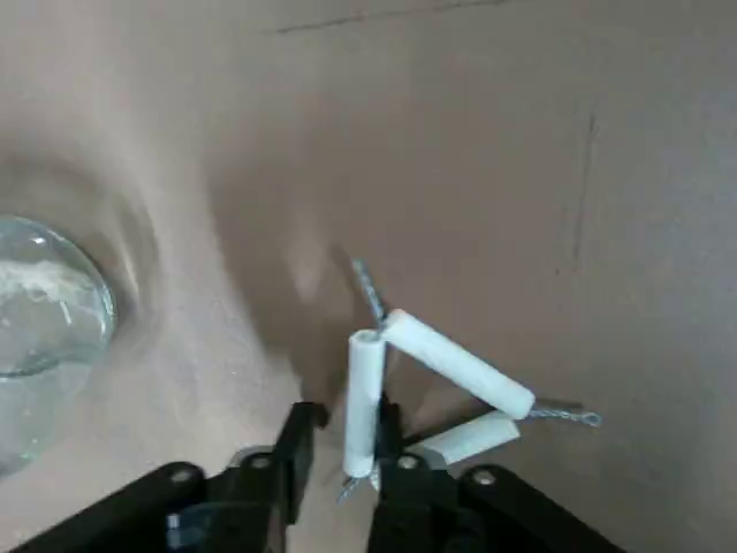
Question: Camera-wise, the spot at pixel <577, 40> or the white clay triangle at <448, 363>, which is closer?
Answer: The spot at pixel <577, 40>.

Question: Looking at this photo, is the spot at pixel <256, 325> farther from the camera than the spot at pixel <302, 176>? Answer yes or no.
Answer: Yes.

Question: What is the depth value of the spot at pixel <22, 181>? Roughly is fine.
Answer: 14 cm.

